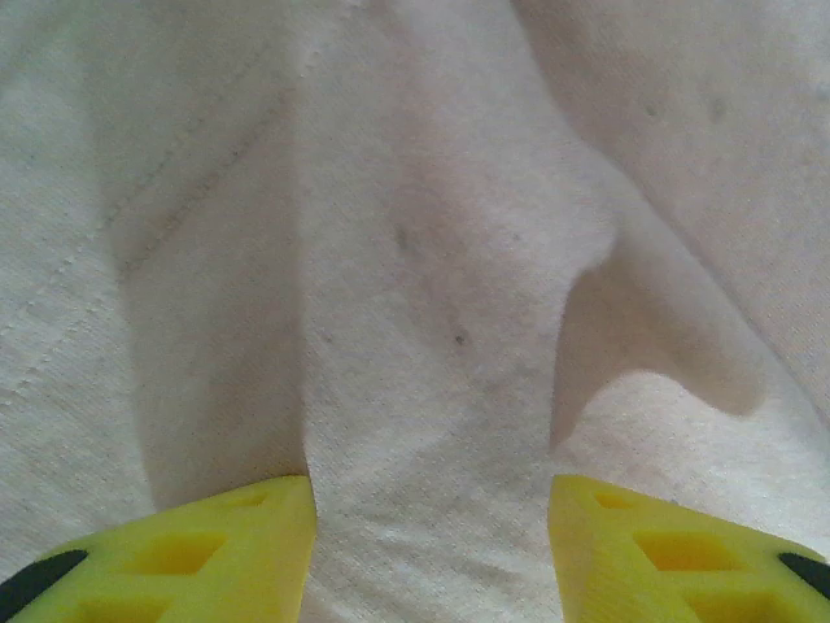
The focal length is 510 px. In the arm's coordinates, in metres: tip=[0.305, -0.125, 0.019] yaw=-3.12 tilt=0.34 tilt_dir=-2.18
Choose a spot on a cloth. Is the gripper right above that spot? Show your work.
Cloth: pixel (431, 256)
Going straight down, the gripper lands at: (423, 490)
Gap right in the image ≈ 0.001 m
Gap up in the image ≈ 0.044 m
Image right, in the arm's axes = (cos(yaw), sin(yaw)) = (cos(-3.12), sin(-3.12)) = (-1.000, -0.022)
Image up, in the arm's axes = (-sin(yaw), cos(yaw)) = (0.022, -1.000)
Move = gap right × image right + gap up × image up = 0.001 × (-1.000, -0.022) + 0.044 × (0.022, -1.000) = (0.000, -0.044) m
New position = tip + move = (0.305, -0.125) + (0.000, -0.044) = (0.305, -0.169) m
Length of the move = √(0.000² + (-0.044)²) = 0.044 m
Lined up (within 0.02 m)? 0.044 ≥ 0.02, so no
